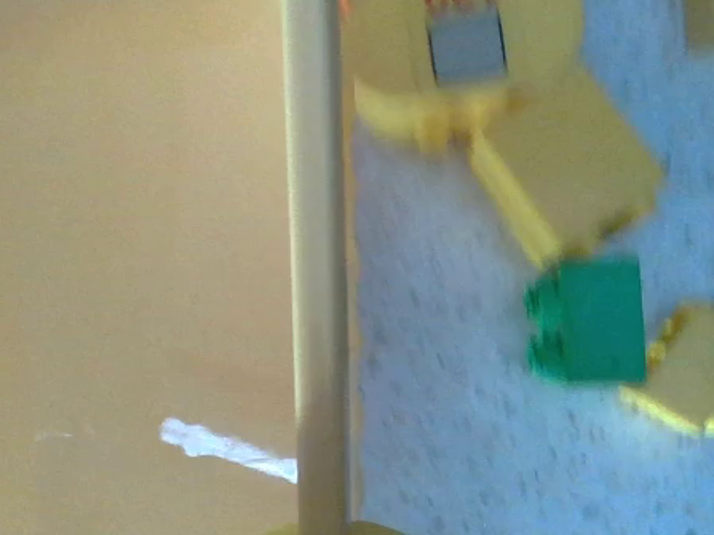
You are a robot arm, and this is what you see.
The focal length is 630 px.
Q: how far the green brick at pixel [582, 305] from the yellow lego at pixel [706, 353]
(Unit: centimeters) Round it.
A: Approx. 4 cm
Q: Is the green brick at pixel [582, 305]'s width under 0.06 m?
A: Yes
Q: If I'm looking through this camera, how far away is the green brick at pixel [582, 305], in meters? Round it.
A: Approx. 0.16 m
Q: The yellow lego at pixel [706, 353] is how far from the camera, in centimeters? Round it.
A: Approx. 17 cm
